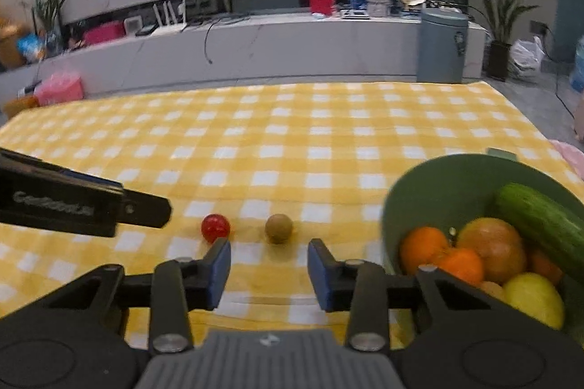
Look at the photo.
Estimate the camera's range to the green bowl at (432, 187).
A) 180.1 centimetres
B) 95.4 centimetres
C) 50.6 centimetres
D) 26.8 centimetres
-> D)
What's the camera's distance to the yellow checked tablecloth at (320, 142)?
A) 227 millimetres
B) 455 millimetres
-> B)
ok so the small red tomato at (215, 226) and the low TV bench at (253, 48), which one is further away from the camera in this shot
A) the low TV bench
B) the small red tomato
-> A)
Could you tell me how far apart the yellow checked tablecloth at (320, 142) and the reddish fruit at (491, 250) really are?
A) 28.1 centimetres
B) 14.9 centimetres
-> A)
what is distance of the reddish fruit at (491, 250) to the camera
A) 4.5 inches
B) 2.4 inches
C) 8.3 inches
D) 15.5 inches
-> C)
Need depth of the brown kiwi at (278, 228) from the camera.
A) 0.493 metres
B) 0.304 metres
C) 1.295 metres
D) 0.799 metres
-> B)
